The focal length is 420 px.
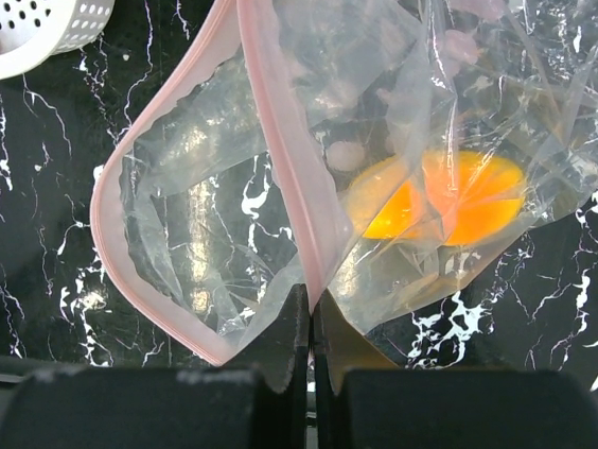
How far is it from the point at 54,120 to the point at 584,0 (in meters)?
0.417

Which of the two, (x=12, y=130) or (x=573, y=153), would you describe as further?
(x=12, y=130)

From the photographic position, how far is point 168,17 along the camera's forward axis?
32.0 centimetres

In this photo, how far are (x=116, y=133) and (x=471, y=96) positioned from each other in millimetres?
289

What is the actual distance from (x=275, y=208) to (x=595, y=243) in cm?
26.4

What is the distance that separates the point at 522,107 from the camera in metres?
0.324

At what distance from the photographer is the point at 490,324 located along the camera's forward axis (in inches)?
13.96

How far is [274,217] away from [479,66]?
0.203m

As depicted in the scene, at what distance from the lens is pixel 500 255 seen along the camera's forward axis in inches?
13.29

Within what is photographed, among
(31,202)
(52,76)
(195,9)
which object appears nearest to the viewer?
(195,9)

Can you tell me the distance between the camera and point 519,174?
1.091ft

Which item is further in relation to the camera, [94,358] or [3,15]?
[94,358]

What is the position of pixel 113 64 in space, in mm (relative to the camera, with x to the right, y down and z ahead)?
(-145, -126, 334)

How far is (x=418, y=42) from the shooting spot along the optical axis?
1.087ft

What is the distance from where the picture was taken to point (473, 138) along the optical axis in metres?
0.327

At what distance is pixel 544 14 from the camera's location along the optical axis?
0.304 meters

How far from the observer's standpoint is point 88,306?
15.67 inches

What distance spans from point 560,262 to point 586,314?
2.20 inches

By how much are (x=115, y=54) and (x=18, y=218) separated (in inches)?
6.85

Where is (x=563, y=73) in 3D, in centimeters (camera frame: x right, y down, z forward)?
(20.3, -11.6, 31.2)

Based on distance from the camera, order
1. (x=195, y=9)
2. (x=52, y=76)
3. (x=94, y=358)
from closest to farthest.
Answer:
(x=195, y=9), (x=52, y=76), (x=94, y=358)

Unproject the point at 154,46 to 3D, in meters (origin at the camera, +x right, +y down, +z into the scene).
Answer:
(-0.111, -0.137, 0.327)

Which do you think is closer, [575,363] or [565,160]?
[565,160]
